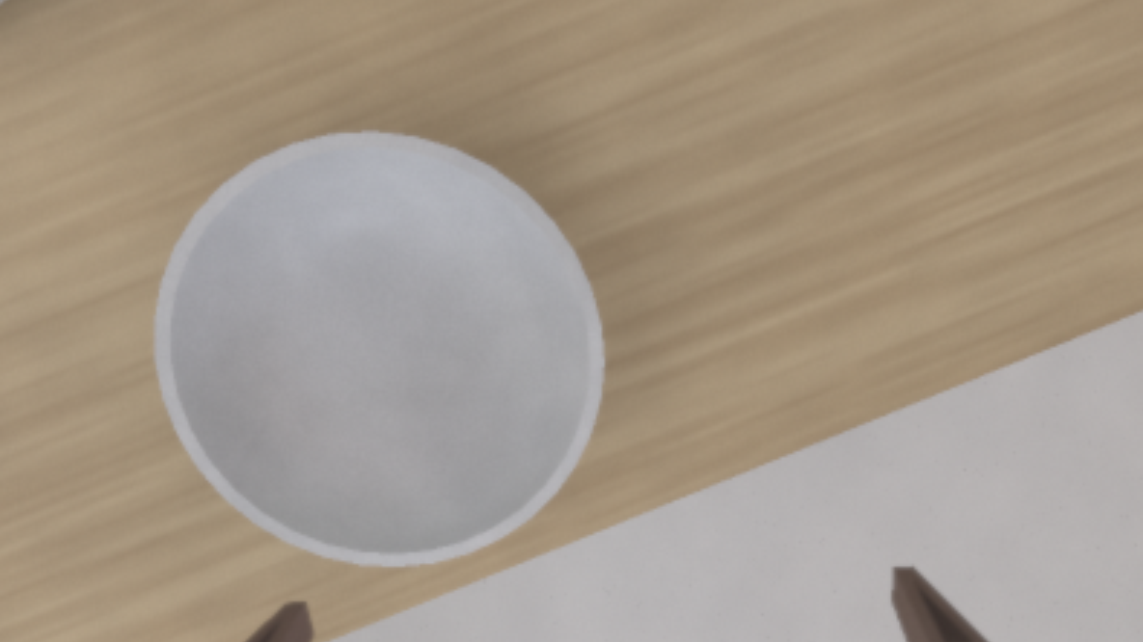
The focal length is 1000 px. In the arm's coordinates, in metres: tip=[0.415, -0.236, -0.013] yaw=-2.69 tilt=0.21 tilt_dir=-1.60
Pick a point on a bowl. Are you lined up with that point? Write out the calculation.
Bowl: pixel (380, 348)
Spot straight below the gripper: (581, 449)
Error right in the image ≈ -0.045 m
Error up in the image ≈ 0.022 m
Image right, in the arm's axes = (cos(yaw), sin(yaw)) = (cos(-2.69), sin(-2.69)) = (-0.900, -0.436)
Image up, in the arm's axes = (-sin(yaw), cos(yaw)) = (0.436, -0.900)
Move = error right × image right + error up × image up = -0.045 × (-0.900, -0.436) + 0.022 × (0.436, -0.900) = (0.050, 0.000) m
Goal = tip + move = (0.415, -0.236) + (0.050, 0.000) = (0.465, -0.236) m
Distance to move = √(0.050² + 0.000²) = 0.050 m
Lined up (within 0.02 m)? 0.050 ≥ 0.02, so no
